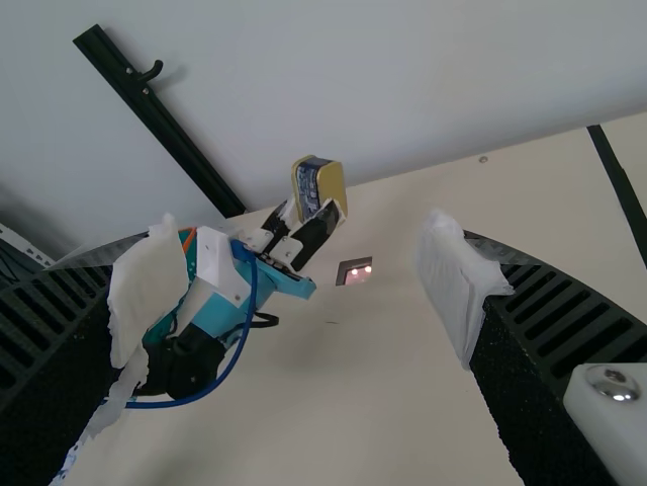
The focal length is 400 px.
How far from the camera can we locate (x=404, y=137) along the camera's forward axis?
768 millimetres

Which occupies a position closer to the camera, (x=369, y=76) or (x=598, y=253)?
(x=598, y=253)

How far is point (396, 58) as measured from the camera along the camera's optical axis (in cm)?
66.3

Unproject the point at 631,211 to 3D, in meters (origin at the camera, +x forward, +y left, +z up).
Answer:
(0.505, -0.395, 0.040)

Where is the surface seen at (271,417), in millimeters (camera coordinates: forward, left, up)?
(555, 75, -245)

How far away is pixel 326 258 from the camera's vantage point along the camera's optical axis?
2.345 ft

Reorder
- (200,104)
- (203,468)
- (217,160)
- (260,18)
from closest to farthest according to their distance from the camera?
(203,468) < (260,18) < (200,104) < (217,160)

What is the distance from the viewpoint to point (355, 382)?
1.743 feet

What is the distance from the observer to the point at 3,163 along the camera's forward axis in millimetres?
1053

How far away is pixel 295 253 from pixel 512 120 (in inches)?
20.16

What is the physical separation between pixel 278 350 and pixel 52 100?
75.0 cm

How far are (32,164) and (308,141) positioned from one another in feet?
2.52

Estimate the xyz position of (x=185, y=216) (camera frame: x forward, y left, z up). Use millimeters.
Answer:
(1072, 376, 71)

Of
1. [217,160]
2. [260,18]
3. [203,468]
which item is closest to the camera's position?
[203,468]

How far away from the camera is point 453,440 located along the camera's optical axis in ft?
1.42

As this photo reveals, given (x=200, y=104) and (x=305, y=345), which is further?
(x=200, y=104)

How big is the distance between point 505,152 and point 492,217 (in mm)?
151

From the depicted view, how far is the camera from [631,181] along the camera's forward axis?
0.53 meters

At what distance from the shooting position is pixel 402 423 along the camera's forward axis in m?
0.47

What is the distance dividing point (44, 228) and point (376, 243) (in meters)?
1.14

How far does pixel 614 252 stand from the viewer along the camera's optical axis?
481mm

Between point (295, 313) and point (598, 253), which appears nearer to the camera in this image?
point (598, 253)

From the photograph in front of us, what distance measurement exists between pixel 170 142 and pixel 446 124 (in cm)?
56.3
